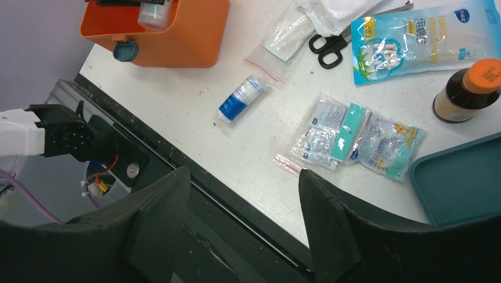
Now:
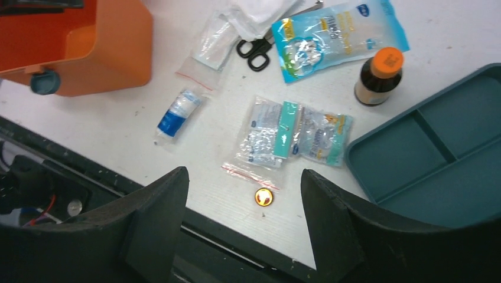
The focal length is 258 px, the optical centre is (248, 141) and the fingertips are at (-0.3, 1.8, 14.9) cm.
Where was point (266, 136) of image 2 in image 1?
[325, 135]
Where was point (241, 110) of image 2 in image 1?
[303, 105]
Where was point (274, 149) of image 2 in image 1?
[331, 150]
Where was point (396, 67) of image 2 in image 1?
[496, 83]
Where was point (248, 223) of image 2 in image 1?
[290, 219]
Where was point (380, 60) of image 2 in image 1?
[478, 72]
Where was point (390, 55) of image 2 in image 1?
[492, 67]
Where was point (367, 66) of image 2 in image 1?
[456, 78]
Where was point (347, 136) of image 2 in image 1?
[415, 151]
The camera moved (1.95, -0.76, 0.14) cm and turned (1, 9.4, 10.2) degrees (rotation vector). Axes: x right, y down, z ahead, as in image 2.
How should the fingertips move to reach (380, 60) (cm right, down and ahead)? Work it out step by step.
Match in image 1: (478, 72)
Lens distortion: small
Without the rotation = (478, 72) rotated by (-1, -9.4, -10.2) degrees = (398, 53)
Parallax in x = 398 − 380 = 18 px
Pixels from centre = 398 − 248 = 150 px
Depth = (focal length × move right − pixels from centre × move ahead) ÷ parallax = (258 × 1.95 − 150 × 0.14) ÷ 18 = (503.1 − 21) ÷ 18 = 482.1 ÷ 18 = 26.8 cm
Right of the camera ≈ 13.9 cm
Down from the camera ≈ -8.5 cm
Offset = (right, down, depth) − fingertips = (13.9, -8.5, 26.8) − (-0.3, 1.8, 14.9) = (14.2, -10.3, 11.9) cm
If I closed now, would that point be between the fingertips? no
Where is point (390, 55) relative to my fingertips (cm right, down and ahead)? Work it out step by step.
Match in image 1: (492, 67)
Lens distortion: small
Without the rotation = (492, 67) rotated by (-1, -9.4, -10.2) degrees = (408, 47)
Parallax in x = 408 − 390 = 18 px
Pixels from centre = 408 − 248 = 160 px
Depth = (focal length × move right − pixels from centre × move ahead) ÷ parallax = (258 × 1.95 − 160 × 0.14) ÷ 18 = (503.1 − 22.4) ÷ 18 = 480.7 ÷ 18 = 26.7 cm
Right of the camera ≈ 14.9 cm
Down from the camera ≈ -9.0 cm
Offset = (right, down, depth) − fingertips = (14.9, -9.0, 26.7) − (-0.3, 1.8, 14.9) = (15.2, -10.8, 11.8) cm
If I closed now, would that point be between the fingertips? no
